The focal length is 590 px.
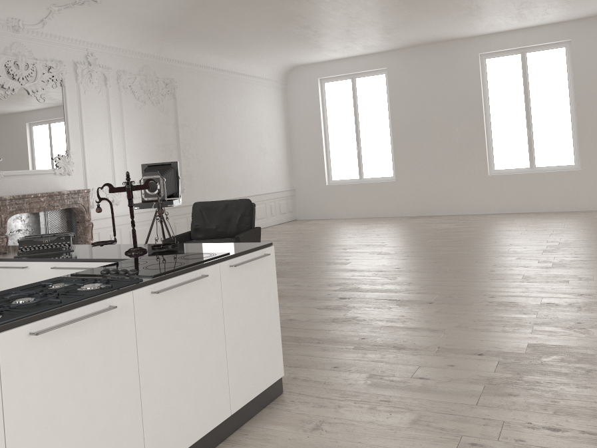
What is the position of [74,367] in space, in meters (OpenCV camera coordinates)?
(-0.80, 0.51, 2.14)

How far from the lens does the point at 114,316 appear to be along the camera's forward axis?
2.32 meters

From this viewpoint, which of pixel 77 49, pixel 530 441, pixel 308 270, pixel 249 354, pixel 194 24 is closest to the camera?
pixel 530 441

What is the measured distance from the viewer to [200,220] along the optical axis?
7598mm

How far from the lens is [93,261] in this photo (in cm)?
336

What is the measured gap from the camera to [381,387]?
11.7ft

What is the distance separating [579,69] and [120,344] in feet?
38.8

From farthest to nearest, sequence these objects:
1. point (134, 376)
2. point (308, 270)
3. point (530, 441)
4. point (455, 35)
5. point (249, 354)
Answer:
1. point (455, 35)
2. point (308, 270)
3. point (249, 354)
4. point (530, 441)
5. point (134, 376)

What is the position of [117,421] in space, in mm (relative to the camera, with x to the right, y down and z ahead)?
(-699, 755, 2336)

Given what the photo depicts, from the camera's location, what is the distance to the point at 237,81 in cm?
1248

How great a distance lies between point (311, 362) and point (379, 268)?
3.40m

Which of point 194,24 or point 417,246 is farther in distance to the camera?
point 194,24

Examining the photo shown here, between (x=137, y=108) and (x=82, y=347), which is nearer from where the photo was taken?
(x=82, y=347)

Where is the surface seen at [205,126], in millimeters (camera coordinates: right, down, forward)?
(-1822, -1922, 11416)

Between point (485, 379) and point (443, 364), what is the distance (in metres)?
0.34

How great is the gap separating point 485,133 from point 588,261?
633cm

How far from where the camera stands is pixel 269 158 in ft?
44.9

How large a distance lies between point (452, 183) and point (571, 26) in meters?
3.95

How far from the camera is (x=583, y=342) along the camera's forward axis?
4082 mm

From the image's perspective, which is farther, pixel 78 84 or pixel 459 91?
pixel 459 91

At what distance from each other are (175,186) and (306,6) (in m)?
3.54

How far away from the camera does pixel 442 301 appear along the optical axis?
17.9 ft

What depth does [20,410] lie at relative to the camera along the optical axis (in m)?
1.94
